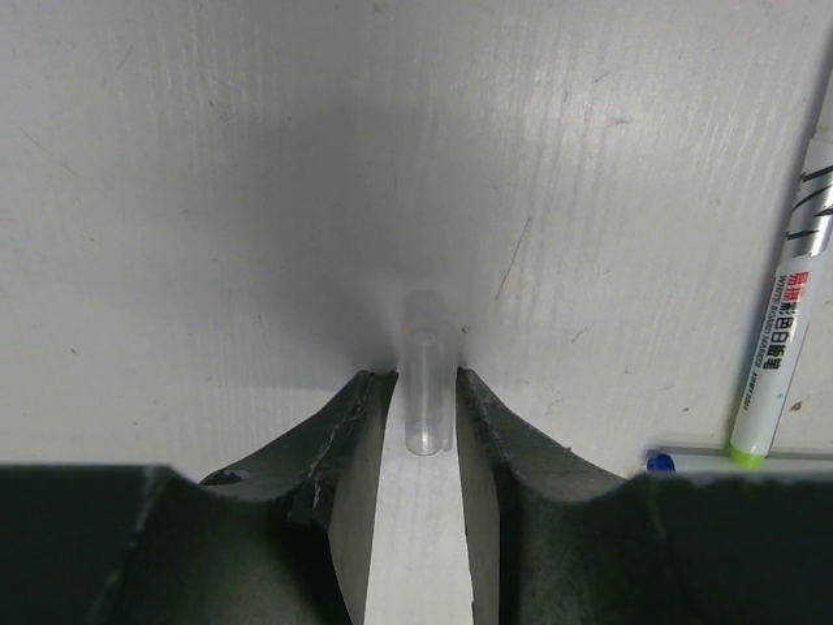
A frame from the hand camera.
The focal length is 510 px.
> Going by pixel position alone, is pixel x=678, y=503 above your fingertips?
No.
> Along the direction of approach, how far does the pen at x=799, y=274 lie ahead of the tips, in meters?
About 0.010 meters along the axis.
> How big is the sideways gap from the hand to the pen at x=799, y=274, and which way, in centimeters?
9.7 centimeters to the right, approximately.
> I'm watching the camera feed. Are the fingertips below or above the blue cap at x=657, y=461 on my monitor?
In the photo, the fingertips are above the blue cap at x=657, y=461.
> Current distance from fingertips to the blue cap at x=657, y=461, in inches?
Around 3.3 inches to the blue cap at x=657, y=461.
